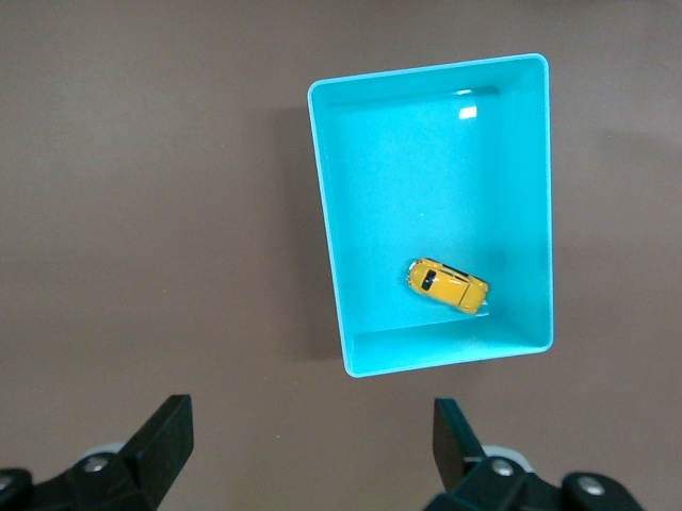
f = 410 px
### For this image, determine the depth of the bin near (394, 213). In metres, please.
0.532

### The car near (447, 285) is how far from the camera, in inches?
20.5

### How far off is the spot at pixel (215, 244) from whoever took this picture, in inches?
20.9

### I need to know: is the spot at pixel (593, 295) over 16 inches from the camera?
yes

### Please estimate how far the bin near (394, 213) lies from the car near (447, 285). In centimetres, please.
11.3

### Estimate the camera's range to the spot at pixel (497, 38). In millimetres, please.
495

